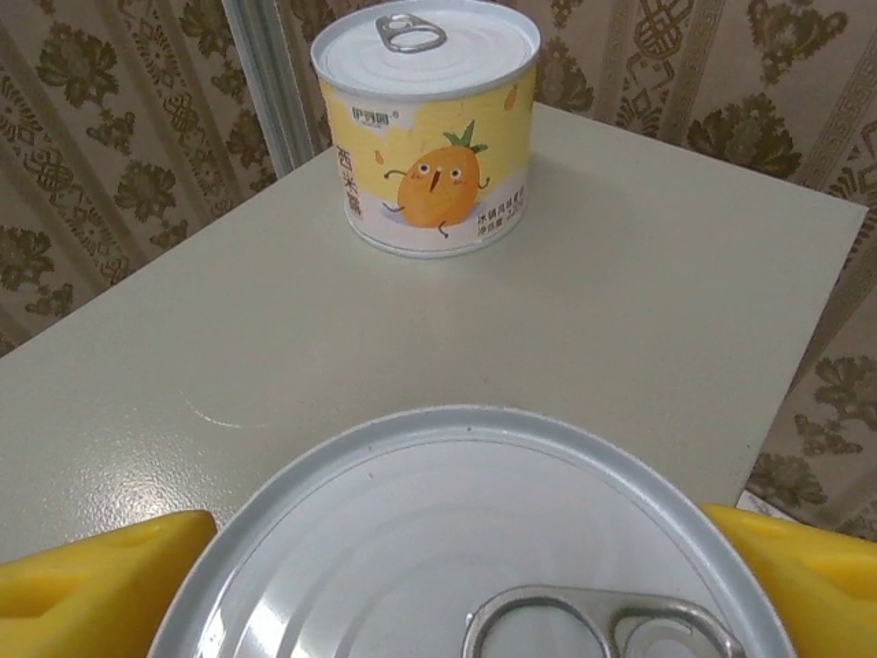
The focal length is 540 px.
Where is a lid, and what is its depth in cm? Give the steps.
Position in the image: (370, 551)
Opposite edges: (472, 407), (472, 617)
Apparent span = 617 - 407 = 210 px
True span: about 3.3 cm
Distance from the camera = focal length * true span / apparent span = 540 * 3.3 / 210 = 8.5 cm
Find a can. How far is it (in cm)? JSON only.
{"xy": [428, 81], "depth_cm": 16.2}
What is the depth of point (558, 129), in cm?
25.2
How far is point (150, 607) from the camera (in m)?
0.072
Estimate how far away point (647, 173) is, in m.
0.226
